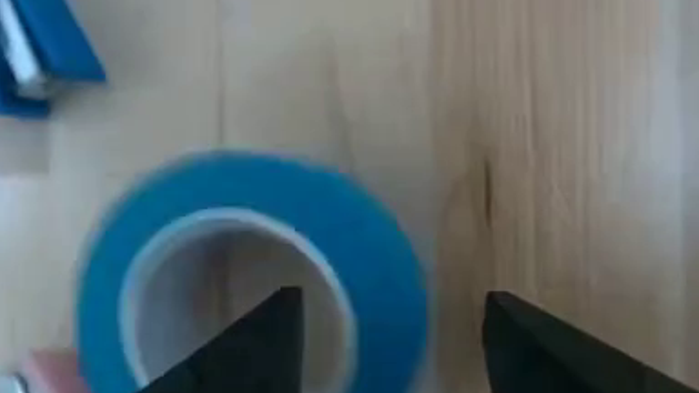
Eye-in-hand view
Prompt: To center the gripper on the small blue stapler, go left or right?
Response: To line up with the small blue stapler, the gripper must shift left.

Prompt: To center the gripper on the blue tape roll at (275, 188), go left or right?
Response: To line up with the blue tape roll at (275, 188), the gripper must shift left.

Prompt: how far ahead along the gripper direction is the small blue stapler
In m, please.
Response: The forward offset of the small blue stapler from the gripper's fingertips along the gripper's pointing direction is 0.029m.

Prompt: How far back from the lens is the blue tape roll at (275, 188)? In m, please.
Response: From the lens, the blue tape roll at (275, 188) is about 0.106m away.

